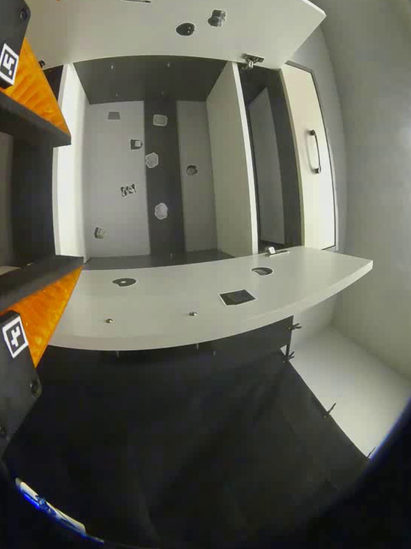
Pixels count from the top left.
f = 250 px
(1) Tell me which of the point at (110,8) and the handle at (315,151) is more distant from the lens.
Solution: handle at (315,151)
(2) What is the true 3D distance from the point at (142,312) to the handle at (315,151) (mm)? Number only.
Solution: 573
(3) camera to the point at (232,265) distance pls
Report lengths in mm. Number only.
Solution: 469
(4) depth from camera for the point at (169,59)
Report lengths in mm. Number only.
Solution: 366
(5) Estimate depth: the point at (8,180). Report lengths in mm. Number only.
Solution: 407
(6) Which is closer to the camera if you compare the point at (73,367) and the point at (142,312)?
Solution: point at (142,312)
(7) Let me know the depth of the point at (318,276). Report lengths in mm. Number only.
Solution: 331
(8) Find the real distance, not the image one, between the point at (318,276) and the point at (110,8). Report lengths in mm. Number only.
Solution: 569
